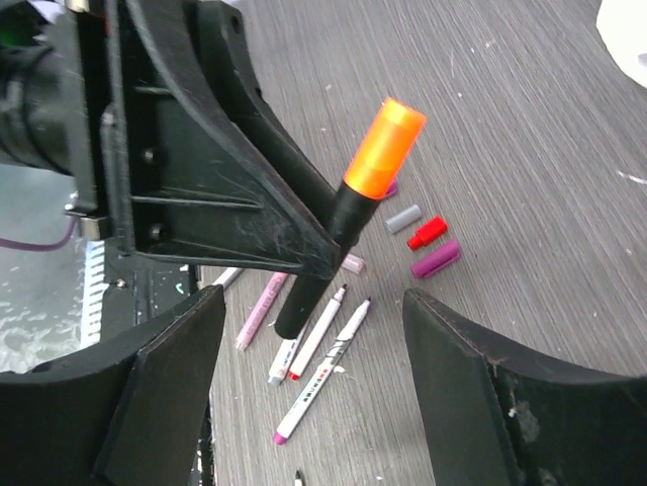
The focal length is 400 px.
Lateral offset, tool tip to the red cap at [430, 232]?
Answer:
right by 93 mm
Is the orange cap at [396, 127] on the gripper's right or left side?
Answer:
right
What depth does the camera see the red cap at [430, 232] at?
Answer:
322 mm
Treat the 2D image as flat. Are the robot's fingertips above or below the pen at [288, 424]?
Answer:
above
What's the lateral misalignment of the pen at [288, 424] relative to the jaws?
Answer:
left by 20 mm
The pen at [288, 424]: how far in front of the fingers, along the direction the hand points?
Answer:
8 mm
